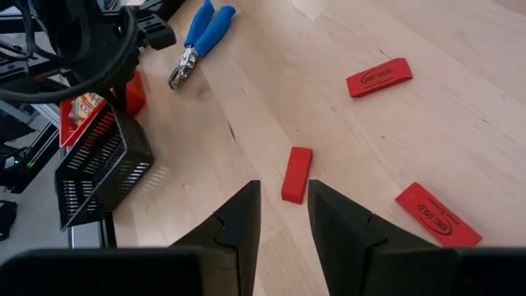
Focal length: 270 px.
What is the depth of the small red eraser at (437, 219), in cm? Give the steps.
Real size ≈ 1.9 cm
Edges: (429, 230), (447, 208)
Size in pixels = sqrt((447 - 429)^2 + (230 - 208)^2) = 28 px
Depth = focal length * real size / size in pixels = 270 * 1.9 / 28 = 18.3 cm
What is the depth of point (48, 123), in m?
0.556
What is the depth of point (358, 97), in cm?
23.8
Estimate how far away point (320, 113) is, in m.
0.254
